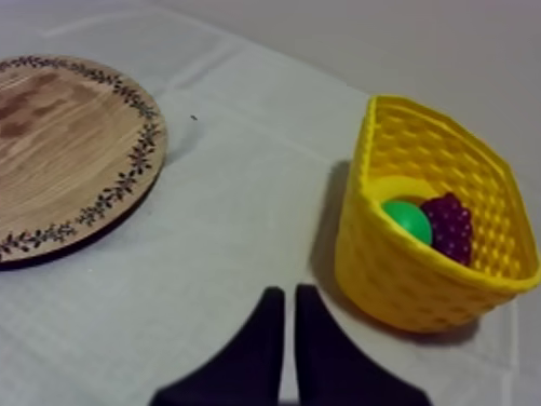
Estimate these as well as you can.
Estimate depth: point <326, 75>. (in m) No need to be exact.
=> 0.62
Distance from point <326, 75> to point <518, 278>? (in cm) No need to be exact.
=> 42
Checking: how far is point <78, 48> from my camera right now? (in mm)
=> 479
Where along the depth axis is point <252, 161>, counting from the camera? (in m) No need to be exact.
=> 0.43
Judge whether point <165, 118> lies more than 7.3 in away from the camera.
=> yes
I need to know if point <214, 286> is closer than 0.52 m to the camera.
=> yes
